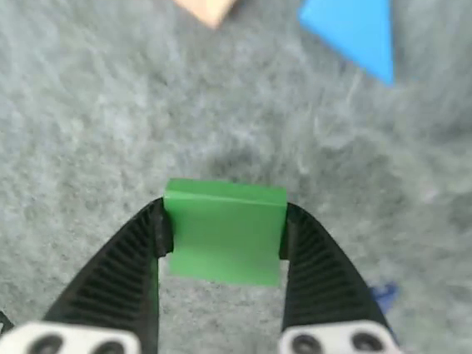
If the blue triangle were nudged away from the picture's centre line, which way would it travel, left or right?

right

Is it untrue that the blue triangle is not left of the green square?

no

